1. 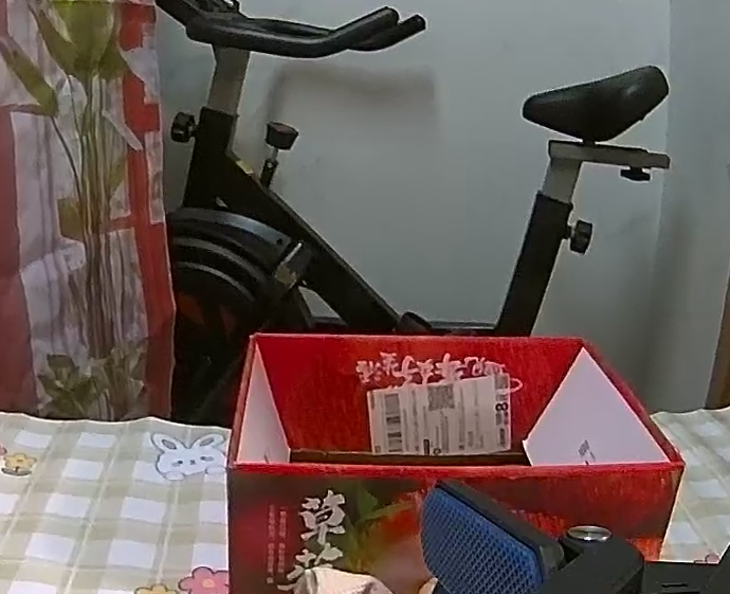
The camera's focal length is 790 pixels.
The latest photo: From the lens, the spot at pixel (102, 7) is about 39 inches away.
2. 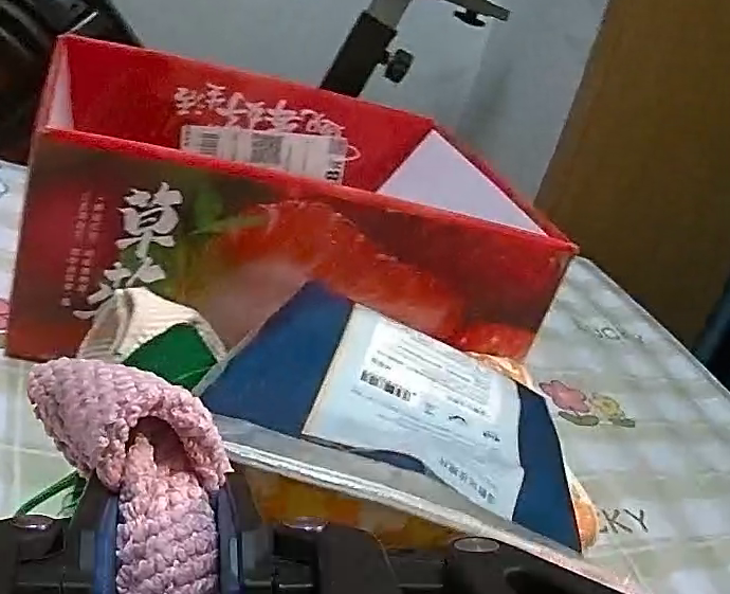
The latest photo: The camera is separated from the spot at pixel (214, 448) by 5 inches.
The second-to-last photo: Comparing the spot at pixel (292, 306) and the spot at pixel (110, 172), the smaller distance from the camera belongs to the spot at pixel (110, 172).
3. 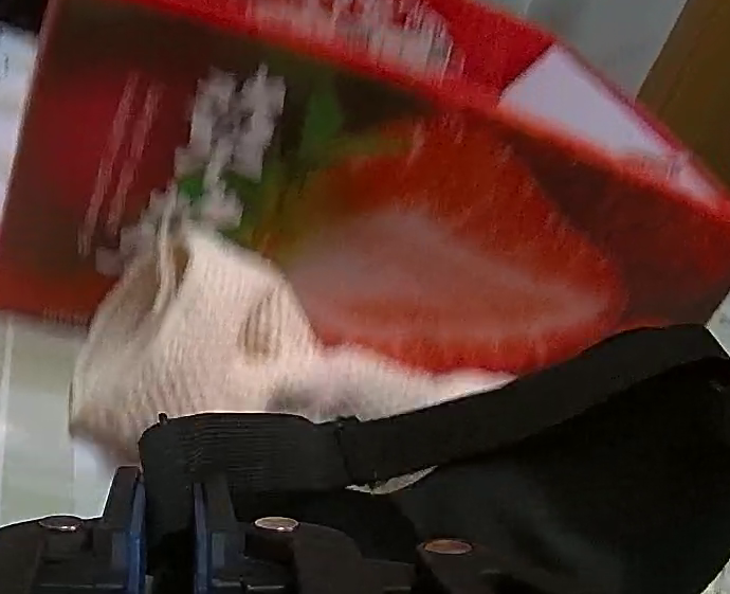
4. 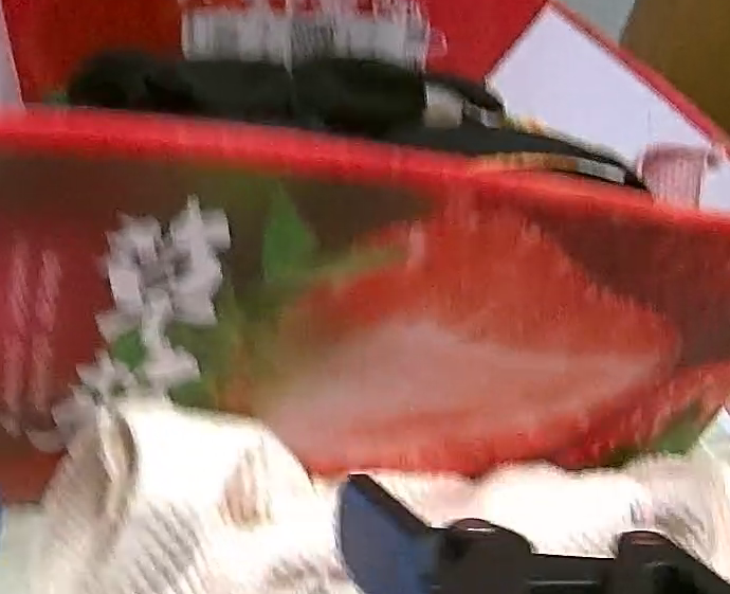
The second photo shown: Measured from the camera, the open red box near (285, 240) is 15 inches away.
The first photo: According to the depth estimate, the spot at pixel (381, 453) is 28 inches from the camera.
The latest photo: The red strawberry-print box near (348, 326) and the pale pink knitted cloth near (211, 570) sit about 3 inches from each other.
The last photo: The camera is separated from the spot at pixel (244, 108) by 11 inches.
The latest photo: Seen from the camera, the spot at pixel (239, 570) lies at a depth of 8 inches.
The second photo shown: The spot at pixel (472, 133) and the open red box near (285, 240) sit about 43 inches from each other.
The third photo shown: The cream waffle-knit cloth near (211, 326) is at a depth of 9 inches.
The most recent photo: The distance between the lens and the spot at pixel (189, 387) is 8 inches.
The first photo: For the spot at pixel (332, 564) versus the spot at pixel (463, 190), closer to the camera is the spot at pixel (332, 564).
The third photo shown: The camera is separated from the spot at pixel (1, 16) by 39 inches.
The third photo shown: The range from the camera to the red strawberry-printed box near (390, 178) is 10 inches.
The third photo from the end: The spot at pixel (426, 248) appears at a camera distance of 16 inches.
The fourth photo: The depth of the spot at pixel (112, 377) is 7 inches.
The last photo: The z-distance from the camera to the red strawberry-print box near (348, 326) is 8 inches.
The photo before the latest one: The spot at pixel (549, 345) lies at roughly 13 inches from the camera.
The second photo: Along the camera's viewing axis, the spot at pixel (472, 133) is 56 inches out.
